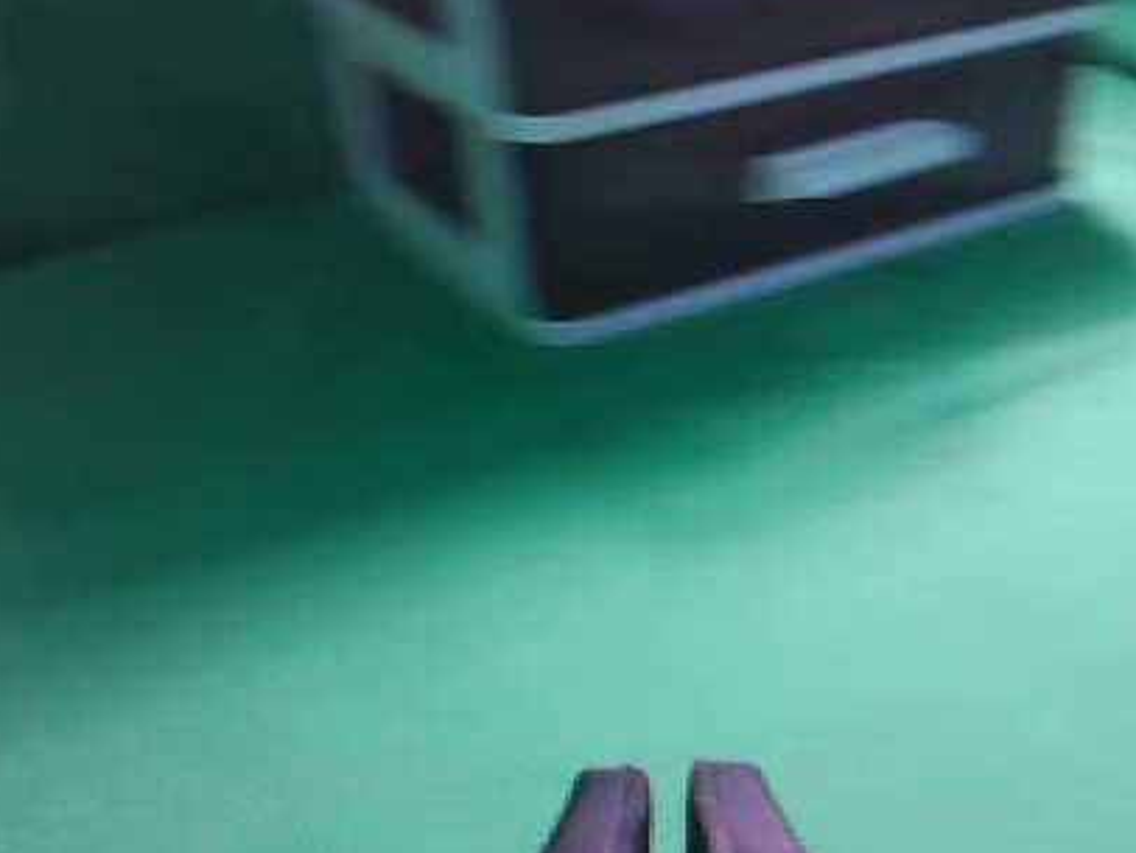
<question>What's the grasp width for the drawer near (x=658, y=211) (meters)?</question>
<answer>around 0.076 m</answer>
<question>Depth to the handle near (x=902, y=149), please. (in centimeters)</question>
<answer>around 66.5 cm</answer>
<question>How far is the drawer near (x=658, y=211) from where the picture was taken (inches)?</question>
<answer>around 24.3 in</answer>
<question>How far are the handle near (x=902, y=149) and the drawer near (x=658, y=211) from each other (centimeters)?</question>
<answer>around 13.3 cm</answer>
